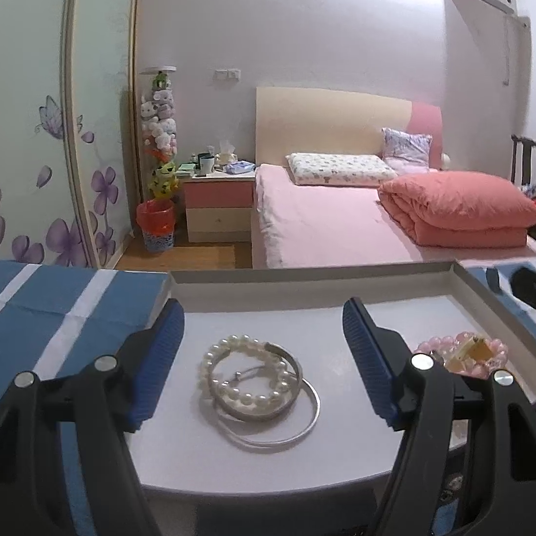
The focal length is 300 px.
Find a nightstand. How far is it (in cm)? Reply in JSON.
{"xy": [217, 201], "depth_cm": 185.0}
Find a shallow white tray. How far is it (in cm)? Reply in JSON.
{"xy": [182, 454], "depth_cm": 14.2}
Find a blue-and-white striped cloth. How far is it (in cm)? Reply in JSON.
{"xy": [41, 309], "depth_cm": 25.1}
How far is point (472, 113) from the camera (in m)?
2.004
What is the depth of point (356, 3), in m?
1.668
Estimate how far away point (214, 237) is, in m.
1.947
